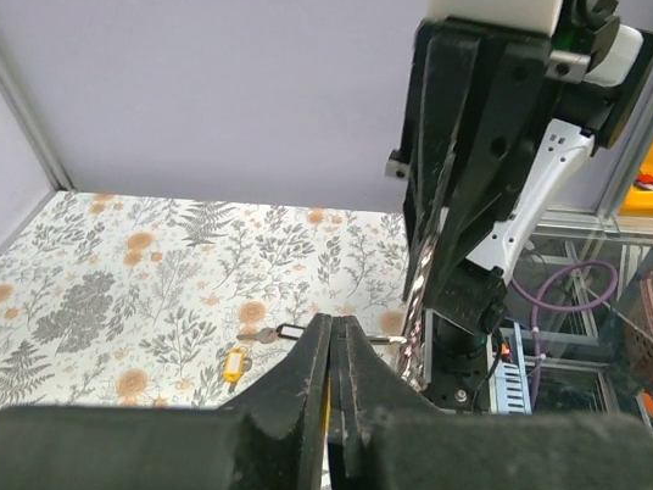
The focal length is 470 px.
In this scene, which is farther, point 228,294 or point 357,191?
point 357,191

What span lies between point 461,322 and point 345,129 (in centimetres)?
41.2

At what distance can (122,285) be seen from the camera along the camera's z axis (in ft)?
2.425

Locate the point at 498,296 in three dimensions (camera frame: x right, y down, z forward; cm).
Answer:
(19.1, 5.7, 51.7)

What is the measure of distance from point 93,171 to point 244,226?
362 mm

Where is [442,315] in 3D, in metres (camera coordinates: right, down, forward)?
(0.133, 0.080, 0.536)

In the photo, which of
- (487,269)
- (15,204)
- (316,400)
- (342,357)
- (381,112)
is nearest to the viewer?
(316,400)

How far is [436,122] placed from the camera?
0.725 feet

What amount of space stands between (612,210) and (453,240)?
71.7cm

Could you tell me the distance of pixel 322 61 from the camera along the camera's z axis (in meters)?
0.733

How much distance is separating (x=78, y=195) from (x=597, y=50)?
0.889m

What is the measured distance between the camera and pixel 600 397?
1.842 feet

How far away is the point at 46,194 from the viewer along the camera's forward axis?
3.073ft

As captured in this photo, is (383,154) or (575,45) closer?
(575,45)

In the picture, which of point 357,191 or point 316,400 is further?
point 357,191

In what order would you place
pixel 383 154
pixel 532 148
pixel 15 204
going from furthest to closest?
pixel 15 204 > pixel 383 154 > pixel 532 148

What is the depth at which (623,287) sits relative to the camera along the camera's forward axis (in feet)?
2.268

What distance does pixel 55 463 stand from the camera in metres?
0.031

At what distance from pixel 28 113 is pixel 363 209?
62.8 centimetres

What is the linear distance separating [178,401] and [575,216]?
69.7 centimetres

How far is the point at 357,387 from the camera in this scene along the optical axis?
0.281ft

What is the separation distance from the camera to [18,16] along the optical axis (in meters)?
0.762

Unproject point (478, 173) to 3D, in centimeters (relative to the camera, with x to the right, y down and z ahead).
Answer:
(7.0, -3.3, 21.8)
